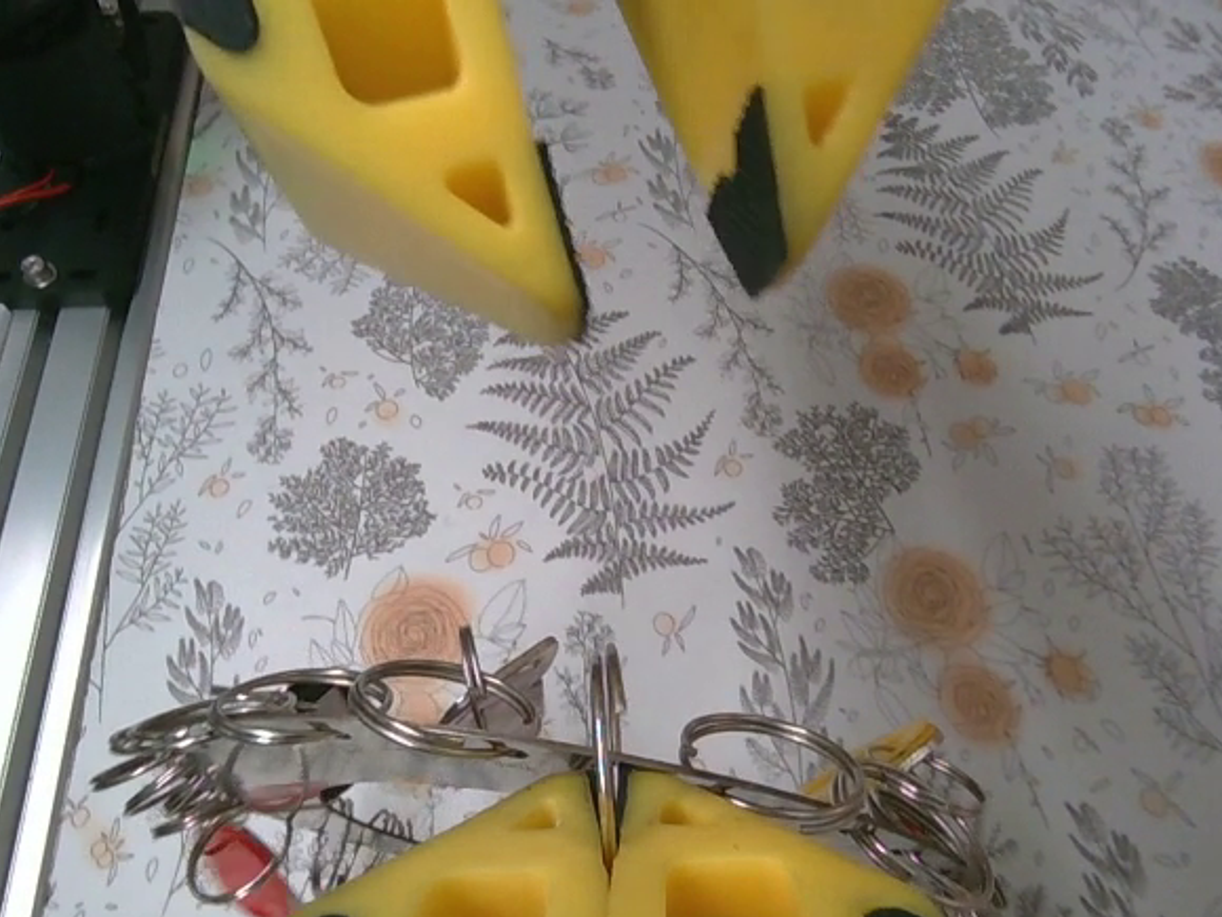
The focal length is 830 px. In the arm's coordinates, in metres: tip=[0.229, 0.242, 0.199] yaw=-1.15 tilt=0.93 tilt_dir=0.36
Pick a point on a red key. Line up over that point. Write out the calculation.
Red key: pixel (264, 905)
Spot straight below the gripper: (558, 900)
Error right in the picture ≈ -0.090 m
Error up in the picture ≈ -0.001 m
Picture right, in the arm's axes = (cos(yaw), sin(yaw)) = (cos(-1.15), sin(-1.15)) = (0.408, -0.913)
Picture up, in the arm's axes = (-sin(yaw), cos(yaw)) = (0.913, 0.408)
Move = error right × picture right + error up × picture up = -0.090 × (0.408, -0.913) + (-0.001) × (0.913, 0.408) = (-0.038, 0.082) m
Goal = tip + move = (0.229, 0.242) + (-0.038, 0.082) = (0.191, 0.324) m
Length of the move = √((-0.038)² + 0.082²) = 0.090 m
Lined up already (within 0.02 m)? 0.090 ≥ 0.02, so no
